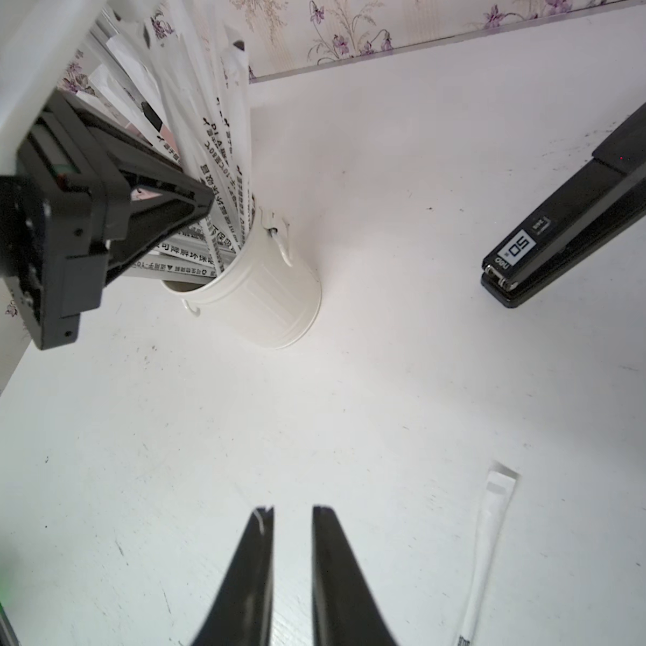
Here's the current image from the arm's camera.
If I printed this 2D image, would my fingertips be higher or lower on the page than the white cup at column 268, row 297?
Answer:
In the 2D image, the fingertips appear lower than the white cup at column 268, row 297.
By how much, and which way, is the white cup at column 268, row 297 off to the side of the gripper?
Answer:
Around 1.4 centimetres left.
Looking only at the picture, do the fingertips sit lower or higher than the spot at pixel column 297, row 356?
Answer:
In the picture, the fingertips appear lower than the spot at pixel column 297, row 356.
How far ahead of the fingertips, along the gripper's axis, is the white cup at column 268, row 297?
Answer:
That'd be 18.9 centimetres.
